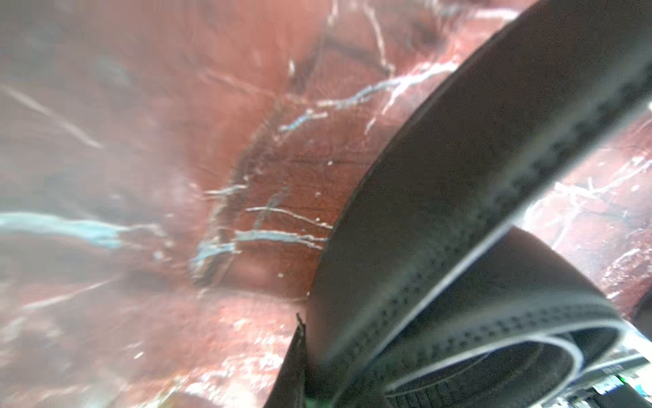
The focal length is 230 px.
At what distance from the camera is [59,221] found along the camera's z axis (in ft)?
0.21

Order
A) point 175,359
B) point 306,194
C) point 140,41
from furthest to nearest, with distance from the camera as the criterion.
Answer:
point 175,359
point 306,194
point 140,41

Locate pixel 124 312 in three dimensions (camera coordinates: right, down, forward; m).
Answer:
(-0.075, 0.038, 0.085)

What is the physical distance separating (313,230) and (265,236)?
18 millimetres

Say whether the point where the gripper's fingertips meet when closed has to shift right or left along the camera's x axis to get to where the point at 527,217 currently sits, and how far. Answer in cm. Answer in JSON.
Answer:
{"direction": "right", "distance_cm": 9.6}

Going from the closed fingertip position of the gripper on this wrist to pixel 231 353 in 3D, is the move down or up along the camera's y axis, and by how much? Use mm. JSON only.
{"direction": "down", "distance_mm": 19}

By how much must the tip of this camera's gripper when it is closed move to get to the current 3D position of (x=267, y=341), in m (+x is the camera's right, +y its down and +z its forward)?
(-0.030, 0.014, 0.020)

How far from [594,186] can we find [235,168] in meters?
0.16

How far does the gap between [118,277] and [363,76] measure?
0.10m

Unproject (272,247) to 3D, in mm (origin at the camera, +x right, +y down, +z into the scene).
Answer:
(-20, 15, 84)

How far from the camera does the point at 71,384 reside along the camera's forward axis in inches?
3.91

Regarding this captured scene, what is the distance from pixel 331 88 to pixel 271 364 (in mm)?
135

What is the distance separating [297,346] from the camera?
76mm

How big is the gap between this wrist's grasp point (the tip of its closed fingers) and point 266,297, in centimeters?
2.9

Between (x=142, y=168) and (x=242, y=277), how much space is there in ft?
0.16

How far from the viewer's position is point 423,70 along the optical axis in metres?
0.06

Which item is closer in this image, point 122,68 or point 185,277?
point 122,68

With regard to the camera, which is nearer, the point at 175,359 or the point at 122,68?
the point at 122,68

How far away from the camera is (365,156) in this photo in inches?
2.90

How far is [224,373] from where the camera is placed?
4.80 inches

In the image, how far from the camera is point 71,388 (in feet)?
0.33

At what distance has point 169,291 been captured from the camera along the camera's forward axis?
3.32 inches

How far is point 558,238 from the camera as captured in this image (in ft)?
0.41

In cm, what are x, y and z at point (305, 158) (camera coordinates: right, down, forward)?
(-0.6, -1.3, 6.9)

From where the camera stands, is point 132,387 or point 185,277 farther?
point 132,387

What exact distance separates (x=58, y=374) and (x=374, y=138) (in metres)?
0.15

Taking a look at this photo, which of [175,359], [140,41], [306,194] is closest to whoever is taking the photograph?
[140,41]
